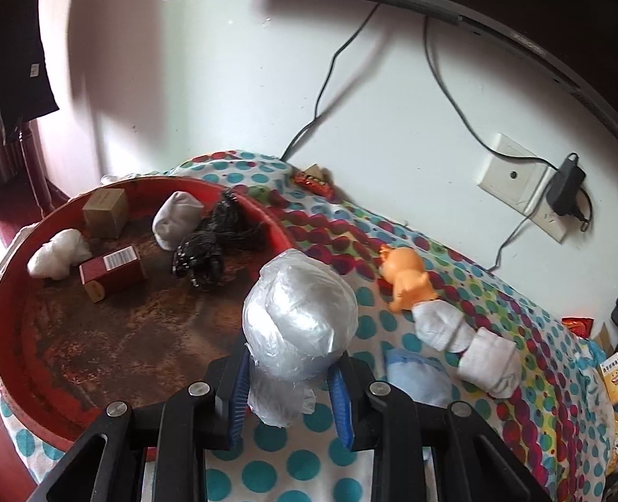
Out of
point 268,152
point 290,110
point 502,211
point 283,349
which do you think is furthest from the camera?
point 268,152

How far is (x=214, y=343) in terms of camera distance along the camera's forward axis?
21.7 centimetres

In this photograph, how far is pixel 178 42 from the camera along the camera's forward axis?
395 millimetres

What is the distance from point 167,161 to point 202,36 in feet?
1.056

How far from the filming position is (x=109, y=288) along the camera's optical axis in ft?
0.701

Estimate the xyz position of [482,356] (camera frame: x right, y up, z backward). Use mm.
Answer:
(174, -101, -221)

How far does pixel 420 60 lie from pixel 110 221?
1.434 ft

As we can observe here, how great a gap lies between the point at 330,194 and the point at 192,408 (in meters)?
0.408

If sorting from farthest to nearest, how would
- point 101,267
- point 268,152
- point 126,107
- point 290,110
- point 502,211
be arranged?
point 126,107, point 268,152, point 290,110, point 502,211, point 101,267

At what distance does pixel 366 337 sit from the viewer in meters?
0.252

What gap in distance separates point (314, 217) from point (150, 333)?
260mm

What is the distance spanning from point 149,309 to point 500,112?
0.475 meters

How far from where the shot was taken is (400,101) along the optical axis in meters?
0.331

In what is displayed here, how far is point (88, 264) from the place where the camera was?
0.205 m

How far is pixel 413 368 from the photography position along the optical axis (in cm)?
20.8

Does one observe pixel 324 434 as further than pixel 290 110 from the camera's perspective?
No

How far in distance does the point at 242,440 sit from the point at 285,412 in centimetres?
10.0

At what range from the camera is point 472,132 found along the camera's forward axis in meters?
0.306

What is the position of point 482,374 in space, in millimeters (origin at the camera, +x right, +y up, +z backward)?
(173, -117, -213)

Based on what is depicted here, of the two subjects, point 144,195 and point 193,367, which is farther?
point 144,195

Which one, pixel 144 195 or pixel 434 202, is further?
pixel 434 202

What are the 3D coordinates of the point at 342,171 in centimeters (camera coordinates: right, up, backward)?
(5.5, 12.8, -43.0)

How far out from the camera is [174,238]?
0.264 meters
